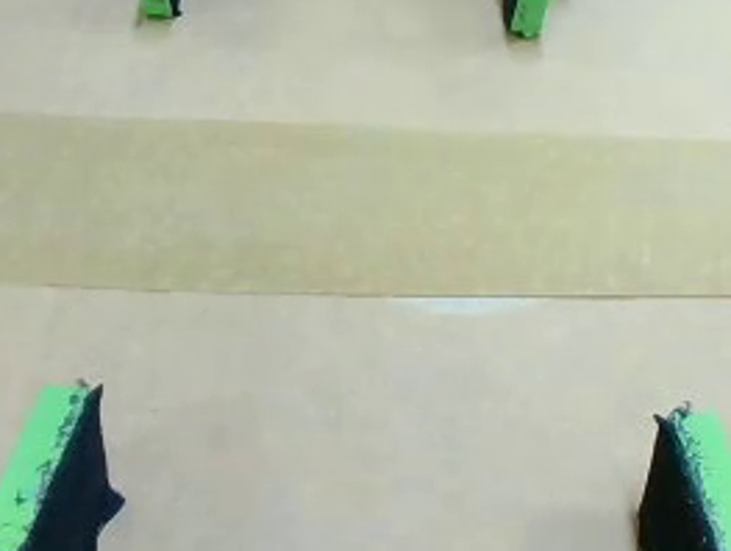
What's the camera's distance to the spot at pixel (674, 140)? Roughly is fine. 0.22 m
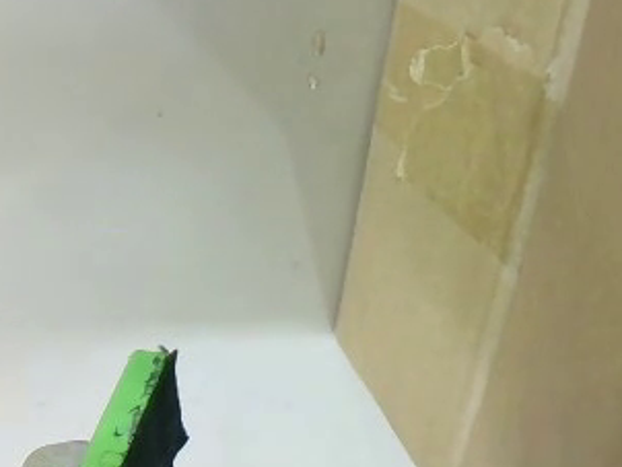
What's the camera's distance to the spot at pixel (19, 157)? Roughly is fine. 0.24 m
